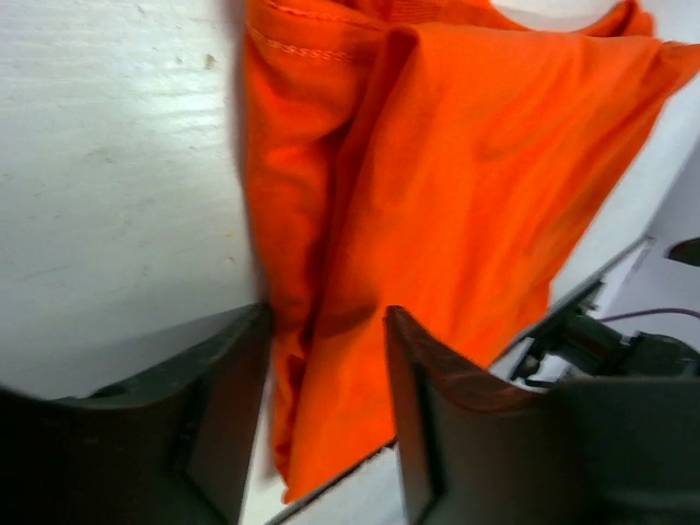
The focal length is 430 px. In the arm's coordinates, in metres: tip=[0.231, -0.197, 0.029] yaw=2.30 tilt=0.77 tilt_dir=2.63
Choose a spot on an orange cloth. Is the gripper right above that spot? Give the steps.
Orange cloth: at (494, 114)
Spot straight below the gripper: (326, 314)
Error right in the image ~ 0.068 m
Error up in the image ~ 0.058 m
Image right, in the arm's axes = (cos(yaw), sin(yaw)) = (cos(2.30), sin(2.30)) = (-0.666, 0.746)
Image up, in the arm's axes = (-sin(yaw), cos(yaw)) = (-0.746, -0.666)
Move = error right * image right + error up * image up = 0.068 * (-0.666, 0.746) + 0.058 * (-0.746, -0.666) = (-0.089, 0.012) m
Target = tip + move = (0.231, -0.197) + (-0.089, 0.012) = (0.142, -0.185) m
Distance to move = sqrt((-0.089)**2 + 0.012**2) = 0.090 m
Lined up (within 0.02 m)? 0.090 >= 0.02, so no
